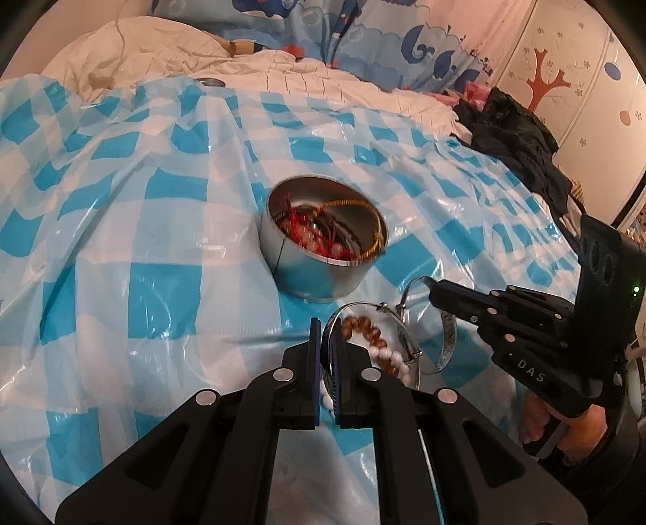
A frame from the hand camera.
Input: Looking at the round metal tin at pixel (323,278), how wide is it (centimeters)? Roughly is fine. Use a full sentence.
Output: The span of the round metal tin at pixel (323,278) from edge to edge is 9 cm.
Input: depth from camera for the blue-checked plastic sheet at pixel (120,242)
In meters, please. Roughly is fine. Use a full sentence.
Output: The blue-checked plastic sheet at pixel (120,242) has a depth from the camera of 0.14 m.
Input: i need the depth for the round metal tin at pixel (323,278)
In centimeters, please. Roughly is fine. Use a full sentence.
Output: From the viewpoint of this photo, the round metal tin at pixel (323,278) is 17 cm away.
